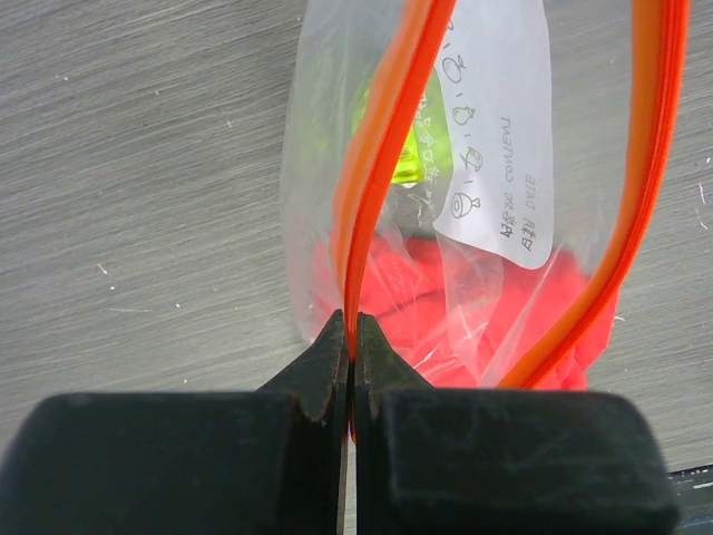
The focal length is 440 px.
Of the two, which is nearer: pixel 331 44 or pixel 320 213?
pixel 331 44

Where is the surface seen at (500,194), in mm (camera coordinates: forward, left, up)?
(330, -109, 57)

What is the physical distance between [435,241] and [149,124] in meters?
0.234

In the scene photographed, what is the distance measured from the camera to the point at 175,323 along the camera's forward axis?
0.374m

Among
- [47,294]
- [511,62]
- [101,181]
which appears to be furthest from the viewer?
[47,294]

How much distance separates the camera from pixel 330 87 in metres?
0.314

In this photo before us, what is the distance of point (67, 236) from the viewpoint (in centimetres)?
35.1

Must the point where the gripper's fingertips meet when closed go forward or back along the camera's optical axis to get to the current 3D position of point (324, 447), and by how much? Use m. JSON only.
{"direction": "back", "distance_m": 0.101}

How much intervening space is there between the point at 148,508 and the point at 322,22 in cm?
33.1

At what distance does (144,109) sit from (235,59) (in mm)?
78

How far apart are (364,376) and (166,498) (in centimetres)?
6.2

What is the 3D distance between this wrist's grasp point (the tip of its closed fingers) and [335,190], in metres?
0.196

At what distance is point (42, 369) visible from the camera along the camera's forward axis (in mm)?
390

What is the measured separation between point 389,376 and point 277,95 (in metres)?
0.278

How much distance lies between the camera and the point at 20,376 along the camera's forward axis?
0.392 metres

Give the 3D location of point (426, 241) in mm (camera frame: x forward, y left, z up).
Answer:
(343, -54, 22)

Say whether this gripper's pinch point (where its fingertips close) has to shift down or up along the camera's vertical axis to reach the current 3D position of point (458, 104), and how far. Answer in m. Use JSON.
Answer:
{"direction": "up", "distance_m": 0.133}

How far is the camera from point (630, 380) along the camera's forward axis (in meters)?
0.385

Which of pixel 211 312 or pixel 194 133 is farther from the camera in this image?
pixel 211 312

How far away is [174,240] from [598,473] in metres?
0.362

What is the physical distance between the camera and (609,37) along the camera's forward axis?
30.2 centimetres

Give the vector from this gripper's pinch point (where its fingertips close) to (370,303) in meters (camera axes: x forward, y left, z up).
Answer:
(0.179, -0.013, -0.009)

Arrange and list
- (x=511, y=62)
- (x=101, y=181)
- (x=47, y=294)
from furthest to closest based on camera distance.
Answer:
(x=47, y=294) > (x=101, y=181) > (x=511, y=62)

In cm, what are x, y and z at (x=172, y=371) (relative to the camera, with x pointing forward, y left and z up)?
(38.9, 16.5, -9.1)

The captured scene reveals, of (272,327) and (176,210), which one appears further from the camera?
(272,327)

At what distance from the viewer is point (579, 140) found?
323 millimetres

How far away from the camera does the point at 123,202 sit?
0.342 meters
